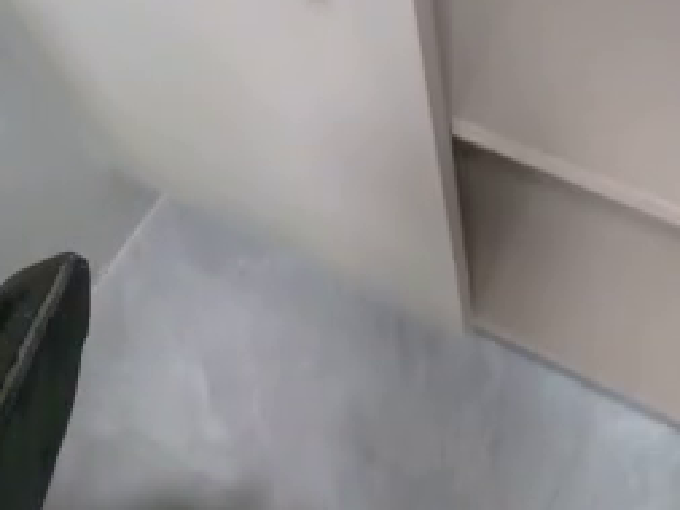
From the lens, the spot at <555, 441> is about 855 millimeters away.
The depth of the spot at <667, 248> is 789 millimeters.
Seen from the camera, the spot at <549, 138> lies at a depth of 541 millimeters.
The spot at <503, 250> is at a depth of 831 millimeters.
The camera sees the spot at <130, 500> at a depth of 982 millimeters.
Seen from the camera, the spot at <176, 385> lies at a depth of 1000 millimeters.
